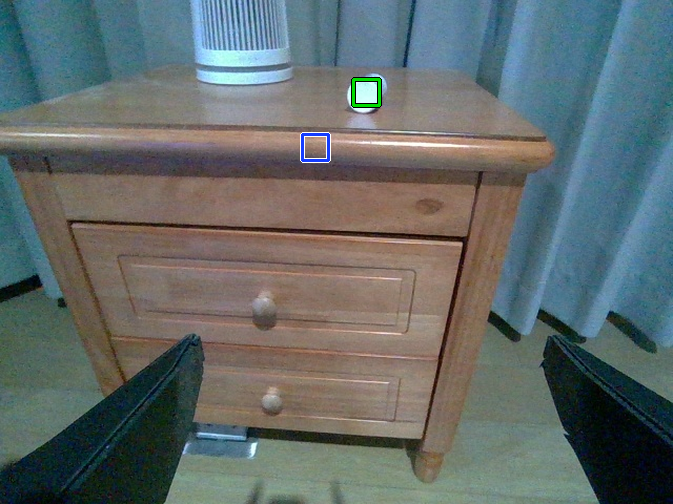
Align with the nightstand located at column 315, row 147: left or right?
left
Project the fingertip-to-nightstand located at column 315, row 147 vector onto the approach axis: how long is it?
25.8 centimeters
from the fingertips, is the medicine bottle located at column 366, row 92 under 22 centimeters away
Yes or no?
no
